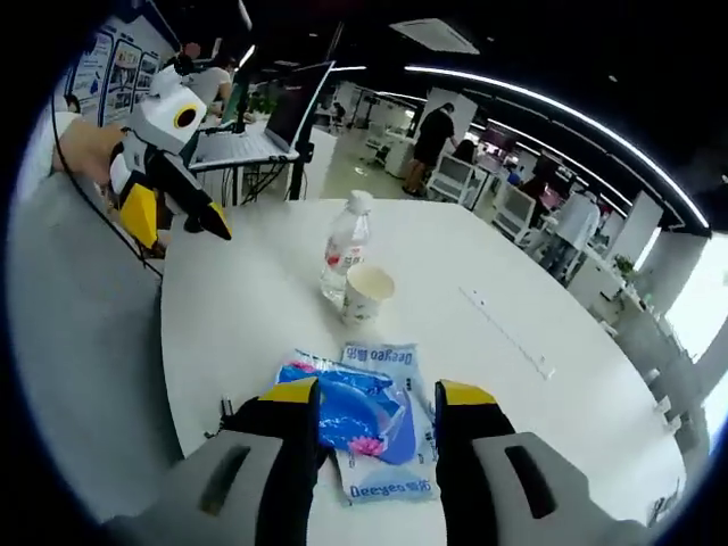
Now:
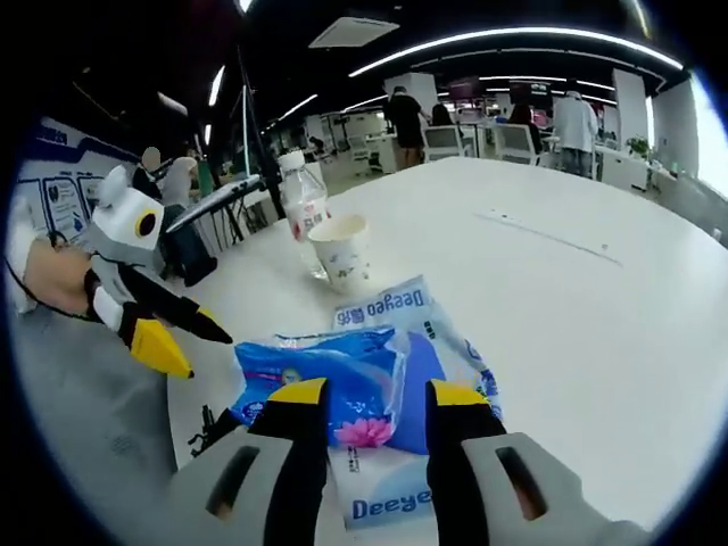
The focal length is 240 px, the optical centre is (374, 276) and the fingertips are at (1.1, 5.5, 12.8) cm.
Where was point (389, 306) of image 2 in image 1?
[387, 358]
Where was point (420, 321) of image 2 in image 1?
[404, 376]
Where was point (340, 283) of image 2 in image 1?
[353, 321]
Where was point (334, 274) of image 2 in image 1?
[353, 314]
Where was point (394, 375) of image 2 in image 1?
[393, 417]
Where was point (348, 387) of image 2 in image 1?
[359, 414]
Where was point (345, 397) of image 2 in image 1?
[354, 419]
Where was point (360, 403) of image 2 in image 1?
[364, 425]
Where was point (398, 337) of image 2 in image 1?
[394, 388]
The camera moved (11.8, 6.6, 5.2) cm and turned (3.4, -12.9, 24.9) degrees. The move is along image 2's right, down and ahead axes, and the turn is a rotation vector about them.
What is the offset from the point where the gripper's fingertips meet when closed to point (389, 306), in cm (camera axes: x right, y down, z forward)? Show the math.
Same point in image 1: (387, 358)
Lens distortion: small
Corrected for the turn = (387, 358) rotated by (-3.4, 12.9, -24.9) degrees = (482, 353)
Parallax in x = 482 - 389 = 93 px
Pixels from centre = 482 - 374 = 108 px
Depth = (focal length * move right - pixels from centre * move ahead) / parallax = (240 * 11.8 - 108 * 5.2) / 93 = (2832 - 561.6) / 93 = 2270.4 / 93 = 24.4 cm
Right of the camera = (x - centre x) * depth / focal length = (389 - 374) * 24.4 / 240 = 1.5 cm
Down from the camera = (y - centre y) * depth / focal length = (306 - 276) * 24.4 / 240 = 3.0 cm
Offset = (right, down, depth) - fingertips = (1.5, 3.0, 24.4) - (1.1, 5.5, 12.8) = (0.4, -2.5, 11.6) cm
Would closing now pinch that exact spot? no
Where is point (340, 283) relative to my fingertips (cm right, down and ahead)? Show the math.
Same point in image 1: (353, 321)
Lens distortion: small
Corrected for the turn = (353, 321) rotated by (-3.4, 12.9, -24.9) degrees = (430, 329)
Parallax in x = 430 - 340 = 90 px
Pixels from centre = 430 - 374 = 56 px
Depth = (focal length * move right - pixels from centre * move ahead) / parallax = (240 * 11.8 - 56 * 5.2) / 90 = (2832 - 291.2) / 90 = 2540.8 / 90 = 28.2 cm
Right of the camera = (x - centre x) * depth / focal length = (340 - 374) * 28.2 / 240 = -4.0 cm
Down from the camera = (y - centre y) * depth / focal length = (283 - 276) * 28.2 / 240 = 0.8 cm
Offset = (right, down, depth) - fingertips = (-4.0, 0.8, 28.2) - (1.1, 5.5, 12.8) = (-5.1, -4.7, 15.4) cm
Would closing now pinch that exact spot? no
